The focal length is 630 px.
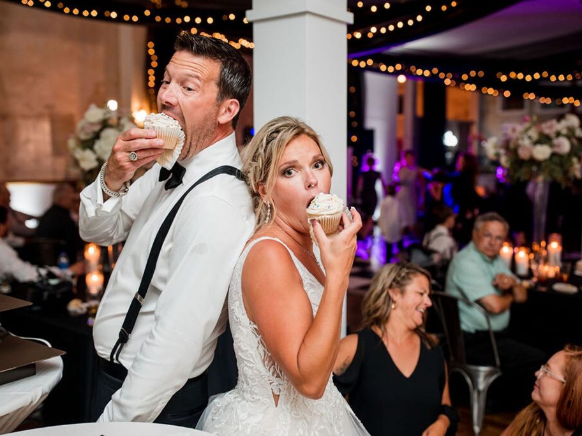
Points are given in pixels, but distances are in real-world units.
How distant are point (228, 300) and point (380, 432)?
123cm

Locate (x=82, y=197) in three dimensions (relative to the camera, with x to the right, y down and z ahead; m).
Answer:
(-0.68, -0.07, 2.03)

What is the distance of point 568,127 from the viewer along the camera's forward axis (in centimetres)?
511

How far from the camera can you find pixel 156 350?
165cm

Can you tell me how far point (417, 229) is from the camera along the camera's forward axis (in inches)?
427

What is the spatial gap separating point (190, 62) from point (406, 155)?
30.8ft

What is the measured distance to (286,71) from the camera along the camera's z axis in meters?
2.40

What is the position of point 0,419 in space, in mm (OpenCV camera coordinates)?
(-809, 564, 1738)

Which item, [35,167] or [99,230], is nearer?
[99,230]

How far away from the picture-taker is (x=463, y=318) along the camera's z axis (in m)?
4.09

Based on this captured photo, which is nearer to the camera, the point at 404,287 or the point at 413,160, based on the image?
the point at 404,287

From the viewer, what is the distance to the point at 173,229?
1.78m

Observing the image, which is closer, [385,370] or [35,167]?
[385,370]

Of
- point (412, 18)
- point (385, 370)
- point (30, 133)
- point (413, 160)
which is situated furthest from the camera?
point (413, 160)

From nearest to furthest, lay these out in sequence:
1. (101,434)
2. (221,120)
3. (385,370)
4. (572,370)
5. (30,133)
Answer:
(101,434) → (221,120) → (572,370) → (385,370) → (30,133)

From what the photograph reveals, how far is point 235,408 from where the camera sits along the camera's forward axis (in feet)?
5.82

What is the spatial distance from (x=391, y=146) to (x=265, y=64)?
500 inches

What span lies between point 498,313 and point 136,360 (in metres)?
2.99

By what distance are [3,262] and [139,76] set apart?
5.83m

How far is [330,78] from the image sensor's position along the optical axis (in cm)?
247

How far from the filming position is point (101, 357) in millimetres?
1990

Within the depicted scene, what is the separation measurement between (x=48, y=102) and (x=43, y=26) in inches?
40.3

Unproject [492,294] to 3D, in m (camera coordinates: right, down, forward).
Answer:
(1.31, 0.49, 4.10)
